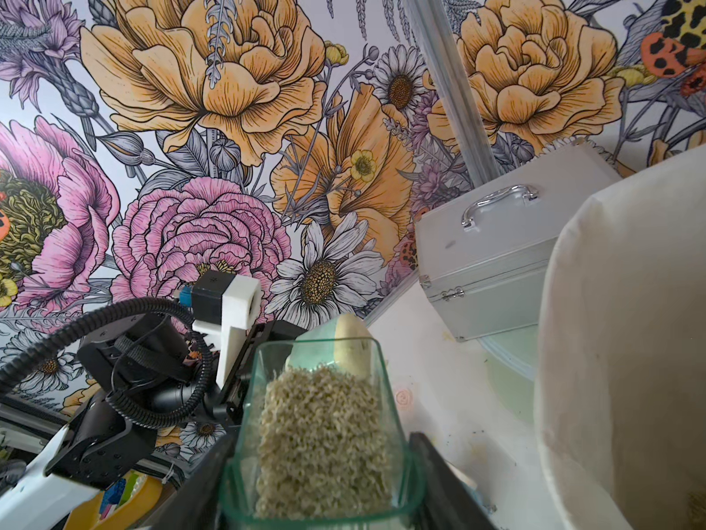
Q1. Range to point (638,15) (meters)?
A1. 0.378 meters

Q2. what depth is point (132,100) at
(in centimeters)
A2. 42.1 centimeters

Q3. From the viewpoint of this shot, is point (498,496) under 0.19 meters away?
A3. No

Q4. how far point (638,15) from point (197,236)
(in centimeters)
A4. 65.2 centimeters

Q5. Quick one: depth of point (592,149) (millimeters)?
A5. 440 millimeters

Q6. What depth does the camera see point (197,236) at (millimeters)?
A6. 523 millimeters

